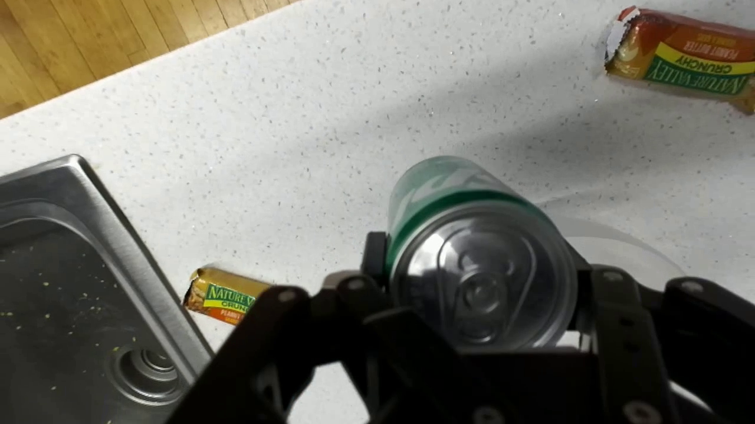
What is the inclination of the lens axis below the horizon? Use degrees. 68°.
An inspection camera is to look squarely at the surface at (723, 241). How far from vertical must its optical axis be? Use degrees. 0°.
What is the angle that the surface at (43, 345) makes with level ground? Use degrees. 2°.
